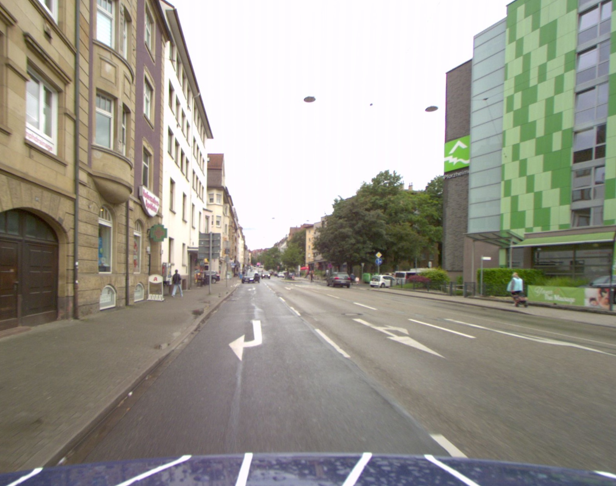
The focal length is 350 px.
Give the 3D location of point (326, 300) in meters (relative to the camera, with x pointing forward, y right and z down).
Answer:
(19.39, 0.81, 3.19)

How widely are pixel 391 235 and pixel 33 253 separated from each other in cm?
5540

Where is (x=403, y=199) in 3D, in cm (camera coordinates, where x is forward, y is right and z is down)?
(6513, 1544, -718)

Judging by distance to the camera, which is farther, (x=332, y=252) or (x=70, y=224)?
(x=332, y=252)

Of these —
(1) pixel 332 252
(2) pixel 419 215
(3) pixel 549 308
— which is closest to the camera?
(3) pixel 549 308

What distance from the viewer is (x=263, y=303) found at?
17609 mm

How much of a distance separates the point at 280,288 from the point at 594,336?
24670mm

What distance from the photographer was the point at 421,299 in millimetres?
24048

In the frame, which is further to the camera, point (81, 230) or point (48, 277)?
point (81, 230)

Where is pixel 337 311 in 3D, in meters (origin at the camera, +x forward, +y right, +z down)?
(14.08, 1.02, 2.75)

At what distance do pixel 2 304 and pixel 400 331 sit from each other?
952 cm

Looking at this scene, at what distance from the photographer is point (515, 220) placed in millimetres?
30196

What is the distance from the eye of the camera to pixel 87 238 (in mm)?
9781

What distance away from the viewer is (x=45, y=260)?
26.4 ft

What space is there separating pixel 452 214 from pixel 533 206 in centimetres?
794

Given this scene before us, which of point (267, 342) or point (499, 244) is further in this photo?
point (499, 244)

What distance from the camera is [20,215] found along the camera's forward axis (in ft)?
23.2

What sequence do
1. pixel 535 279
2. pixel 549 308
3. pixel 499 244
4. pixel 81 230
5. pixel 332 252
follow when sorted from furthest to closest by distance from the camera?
pixel 332 252 → pixel 499 244 → pixel 535 279 → pixel 549 308 → pixel 81 230

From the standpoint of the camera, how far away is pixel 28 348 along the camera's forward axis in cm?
596

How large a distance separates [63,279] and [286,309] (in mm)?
8529

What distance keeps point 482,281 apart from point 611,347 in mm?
17059

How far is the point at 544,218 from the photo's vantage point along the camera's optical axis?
28736 mm

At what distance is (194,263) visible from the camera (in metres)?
28.3
